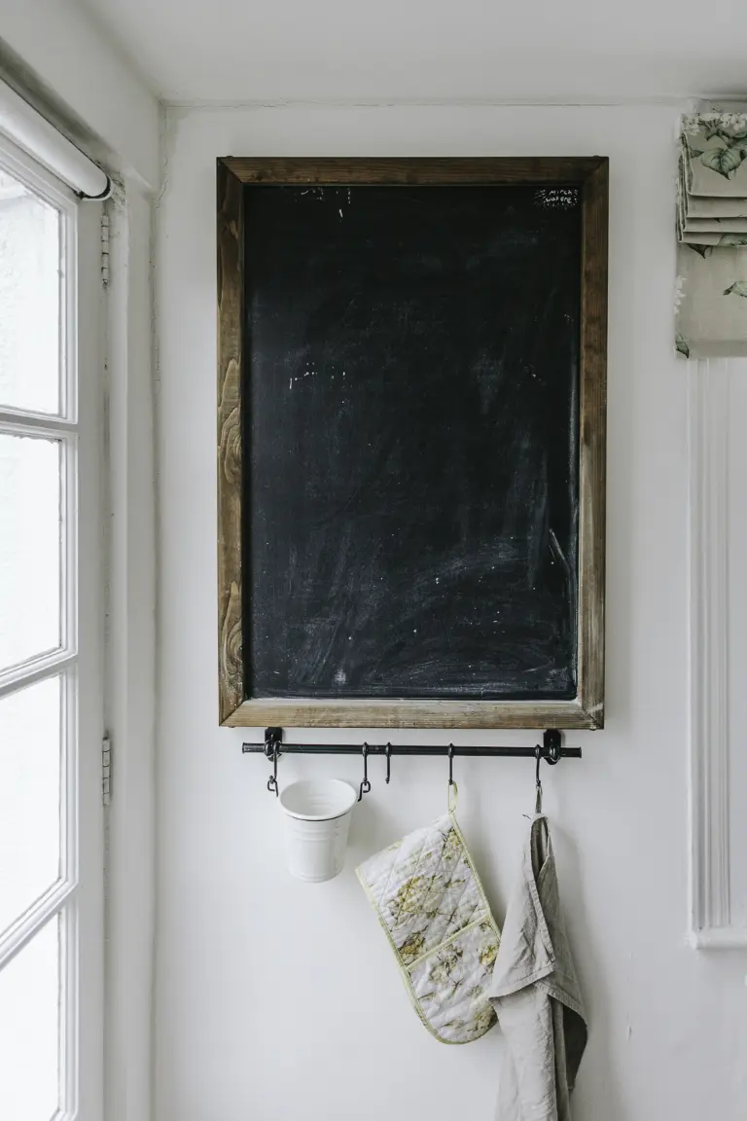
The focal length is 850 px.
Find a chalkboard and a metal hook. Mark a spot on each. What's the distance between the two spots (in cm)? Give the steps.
Chalkboard: at (409, 442), depth ~ 126.3 cm
Metal hook: at (538, 780), depth ~ 127.2 cm
Difference in the image plane ~ 53.9 cm
Depth difference = 127.2 - 126.3 = 0.9 cm
Distance = sqrt(difference in the image plane**2 + depth difference**2) = sqrt(53.9**2 + 0.9**2) = 53.9 cm
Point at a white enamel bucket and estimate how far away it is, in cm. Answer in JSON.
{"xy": [317, 827], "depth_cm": 120.0}
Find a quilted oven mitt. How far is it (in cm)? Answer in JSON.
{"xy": [438, 927], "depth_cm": 125.1}
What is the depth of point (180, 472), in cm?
129.8
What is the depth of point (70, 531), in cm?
115.2
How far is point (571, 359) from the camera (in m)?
1.258
